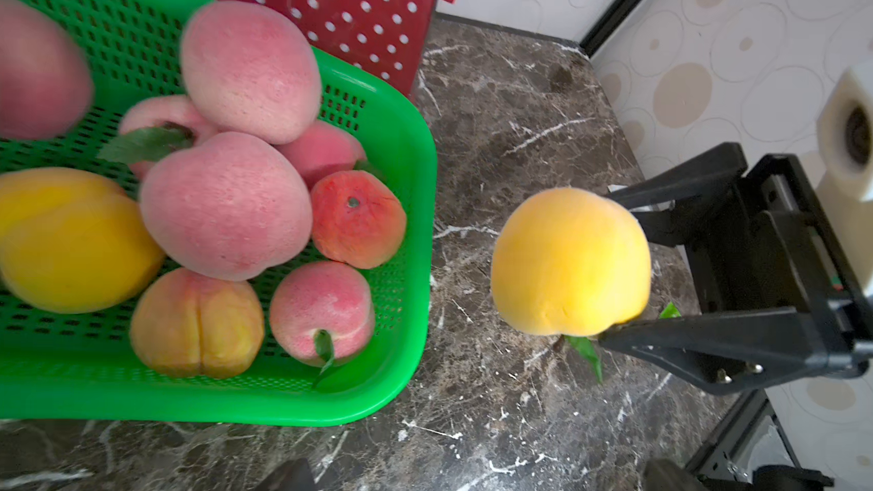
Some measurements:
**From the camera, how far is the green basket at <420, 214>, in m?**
0.285 m

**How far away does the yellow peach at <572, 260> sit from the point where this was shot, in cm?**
14.6 cm

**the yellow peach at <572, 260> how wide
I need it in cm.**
7.4 cm

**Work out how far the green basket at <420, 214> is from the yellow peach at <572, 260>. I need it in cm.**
17.0 cm

